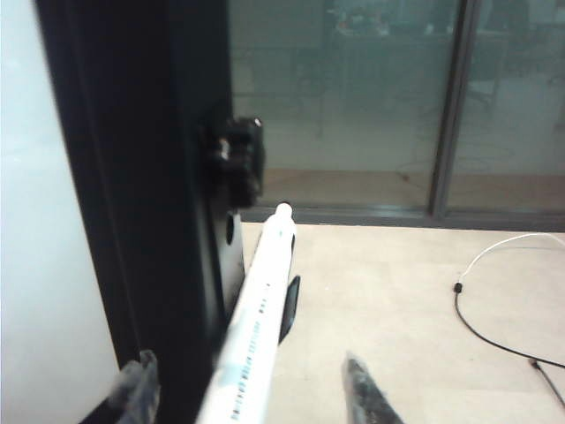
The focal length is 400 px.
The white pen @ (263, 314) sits 0.12 meters from the camera.
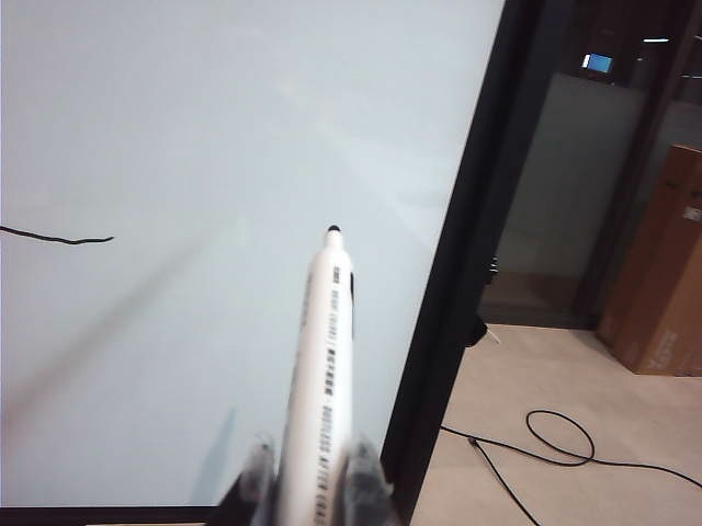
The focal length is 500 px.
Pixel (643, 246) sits 2.40 meters from the camera.
